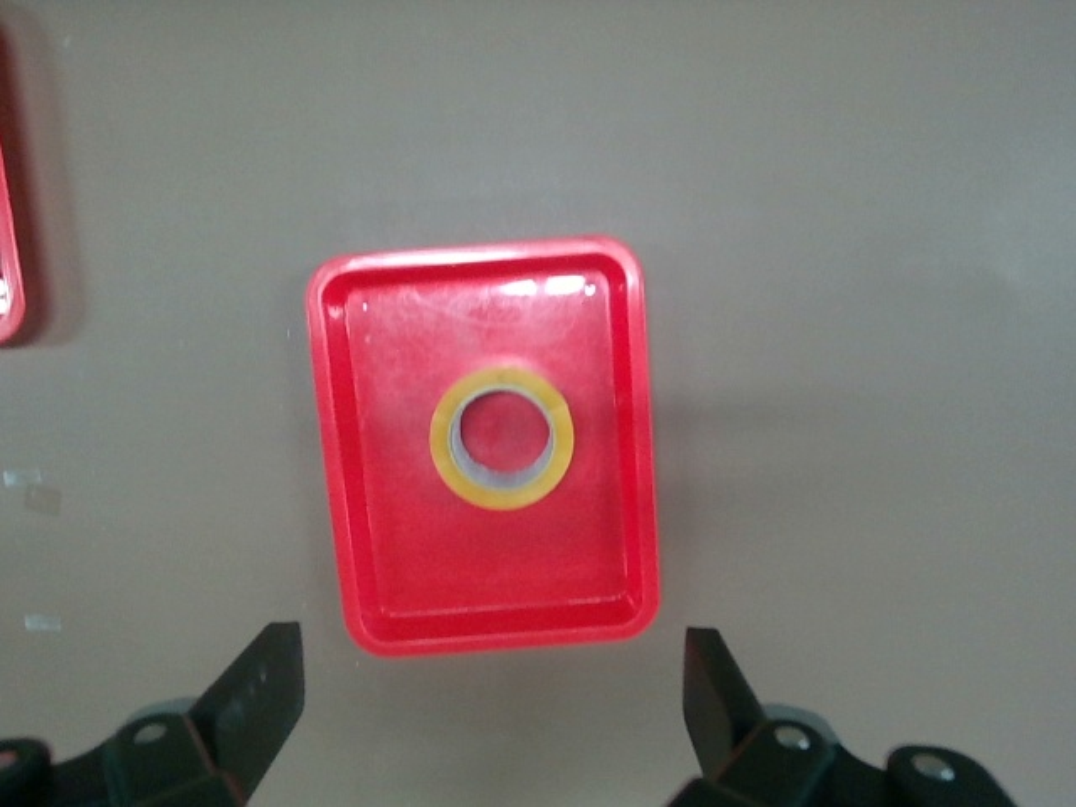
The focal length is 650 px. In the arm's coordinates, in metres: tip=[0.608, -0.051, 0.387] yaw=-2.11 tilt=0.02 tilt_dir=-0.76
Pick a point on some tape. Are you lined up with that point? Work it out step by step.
Tape: pixel (491, 488)
Spot straight below the gripper: (523, 431)
Error right in the image ~ -0.025 m
Error up in the image ~ -0.038 m
Image right, in the arm's axes = (cos(yaw), sin(yaw)) = (cos(-2.11), sin(-2.11)) = (-0.513, -0.858)
Image up, in the arm's axes = (-sin(yaw), cos(yaw)) = (0.858, -0.513)
Move = error right * image right + error up * image up = -0.025 * (-0.513, -0.858) + (-0.038) * (0.858, -0.513) = (-0.020, 0.041) m
Goal = tip + move = (0.608, -0.051) + (-0.020, 0.041) = (0.588, -0.010) m
Distance to move = sqrt((-0.020)**2 + 0.041**2) = 0.046 m
Lined up (within 0.02 m)? 0.046 >= 0.02, so no
